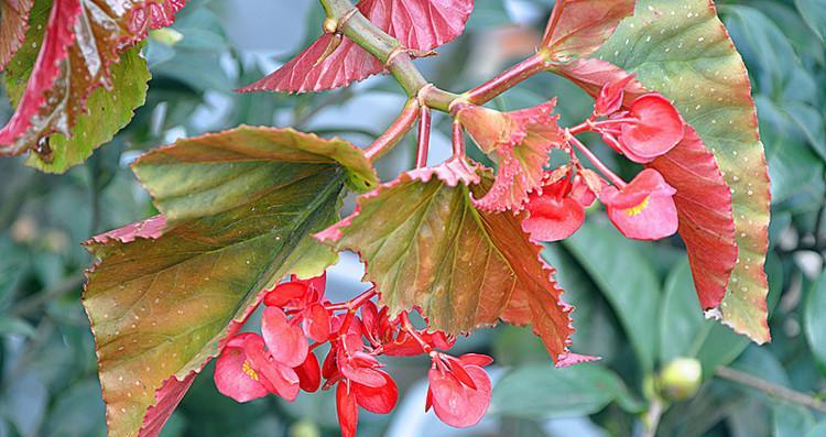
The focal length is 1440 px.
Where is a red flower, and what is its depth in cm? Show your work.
Location: (252, 371)
Edge pixels: (218, 357), (297, 390)
Span in the image = √((297 − 218)² + (390 − 357)²) = 86 px
Actual span ≈ 2.7 cm
Distance = focal length × actual span ÷ span in the image = 1440 × 2.7 ÷ 86 = 45.2 cm
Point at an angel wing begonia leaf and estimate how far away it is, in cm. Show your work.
Location: (688, 184)
Edge pixels: (605, 61), (730, 274)
Span in the image = √((730 − 605)² + (274 − 61)²) = 247 px
Actual span ≈ 8.0 cm
Distance = focal length × actual span ÷ span in the image = 1440 × 8.0 ÷ 247 = 46.6 cm
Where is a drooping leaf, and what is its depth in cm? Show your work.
Location: (452, 259)
Edge pixels: (357, 208), (571, 327)
Span in the image = √((571 − 357)² + (327 − 208)²) = 245 px
Actual span ≈ 7.7 cm
Distance = focal length × actual span ÷ span in the image = 1440 × 7.7 ÷ 245 = 45.3 cm
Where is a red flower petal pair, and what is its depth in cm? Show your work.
Location: (642, 207)
Edge pixels: (599, 195), (676, 217)
Span in the image = √((676 − 599)² + (217 − 195)²) = 80 px
Actual span ≈ 2.4 cm
Distance = focal length × actual span ÷ span in the image = 1440 × 2.4 ÷ 80 = 43.2 cm
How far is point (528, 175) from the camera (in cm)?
42.9
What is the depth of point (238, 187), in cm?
44.5
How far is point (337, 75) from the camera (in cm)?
50.6
